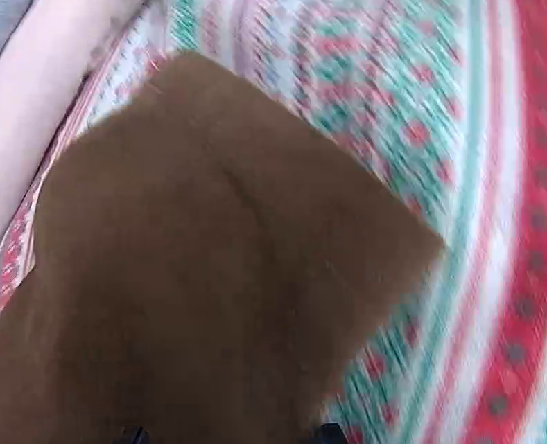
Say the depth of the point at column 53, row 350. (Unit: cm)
15
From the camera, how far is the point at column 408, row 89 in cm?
13
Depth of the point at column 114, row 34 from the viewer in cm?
22
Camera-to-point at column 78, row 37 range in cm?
21
